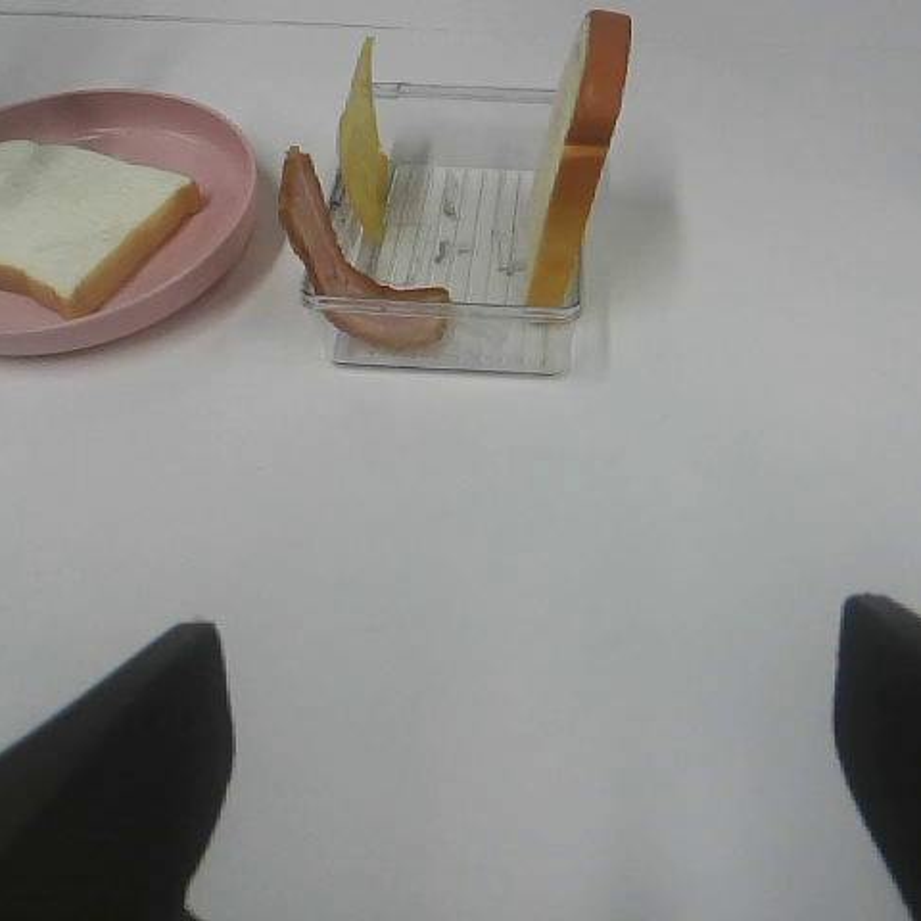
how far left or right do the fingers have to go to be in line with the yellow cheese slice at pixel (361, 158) 0.076 meters left
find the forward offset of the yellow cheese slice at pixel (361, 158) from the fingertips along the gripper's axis about 0.441 meters
